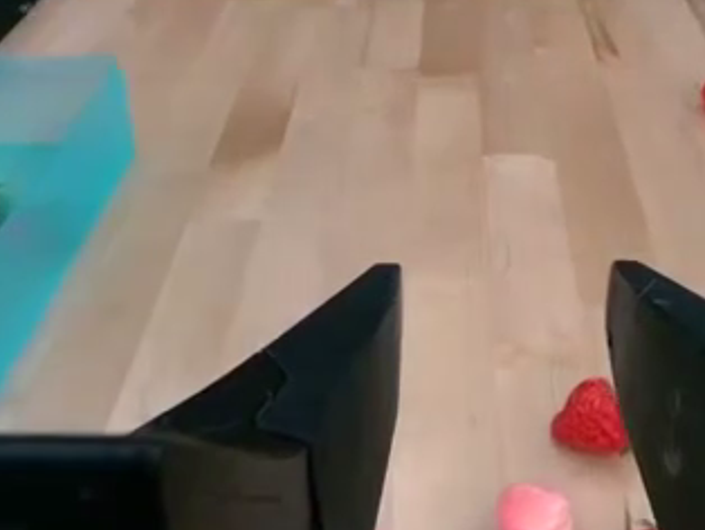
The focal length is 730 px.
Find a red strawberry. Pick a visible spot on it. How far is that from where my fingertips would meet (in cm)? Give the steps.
Where the fingertips would meet: pixel (496, 304), depth ≈ 11.0 cm
Red strawberry: pixel (589, 430), depth ≈ 30.2 cm
Forward = object depth - fingertip depth = 30.2 - 11.0 = 19.2 cm
Right of the fingertips ≈ 5.7 cm
Down from the fingertips ≈ 8.6 cm
Total distance = √(forward² + right² + down²) = √(19.2² + 5.7² + 8.6²) = 21.8 cm
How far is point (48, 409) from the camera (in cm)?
35.5
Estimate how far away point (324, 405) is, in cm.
6.5
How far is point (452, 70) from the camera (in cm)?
59.0
